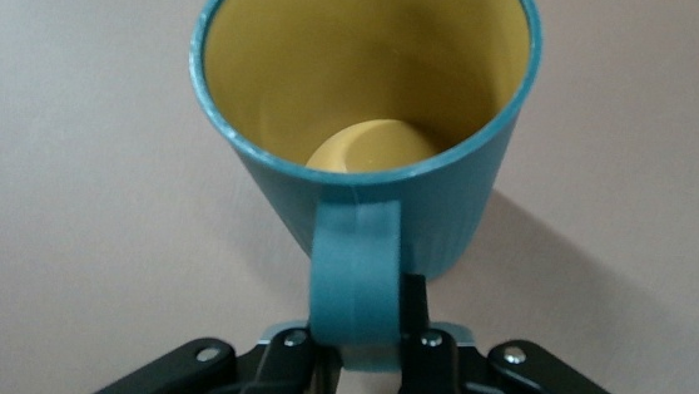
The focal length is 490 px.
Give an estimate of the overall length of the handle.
Around 0.029 m.
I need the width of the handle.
Around 0.018 m.
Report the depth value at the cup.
Around 0.177 m.
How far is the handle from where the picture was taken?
Around 0.094 m.
